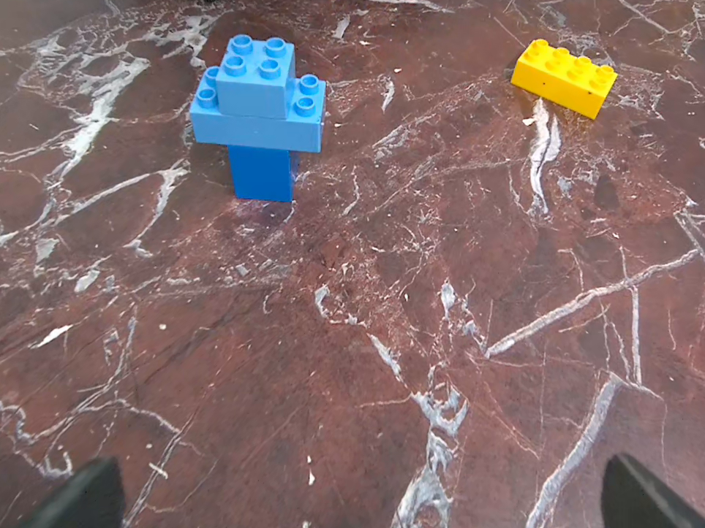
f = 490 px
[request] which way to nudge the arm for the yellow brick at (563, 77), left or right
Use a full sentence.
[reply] Horizontally, the yellow brick at (563, 77) is offset from the gripper to the right.
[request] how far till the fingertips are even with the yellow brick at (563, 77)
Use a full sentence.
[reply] To be level with the yellow brick at (563, 77), the gripper must still advance 27.8cm.
